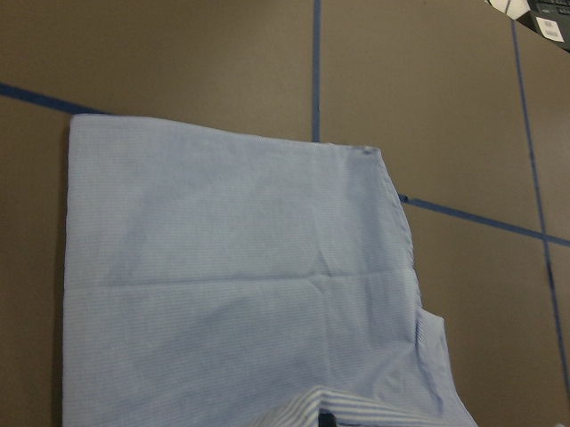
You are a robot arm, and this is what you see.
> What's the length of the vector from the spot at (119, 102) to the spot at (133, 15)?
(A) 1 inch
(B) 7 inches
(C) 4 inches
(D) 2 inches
C
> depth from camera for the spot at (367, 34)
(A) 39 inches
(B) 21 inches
B
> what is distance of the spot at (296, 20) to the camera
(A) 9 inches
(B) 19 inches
B
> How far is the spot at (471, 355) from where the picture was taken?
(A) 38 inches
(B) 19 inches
B
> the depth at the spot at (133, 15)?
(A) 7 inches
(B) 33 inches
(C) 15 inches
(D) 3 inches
C
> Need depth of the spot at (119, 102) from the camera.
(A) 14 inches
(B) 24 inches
A
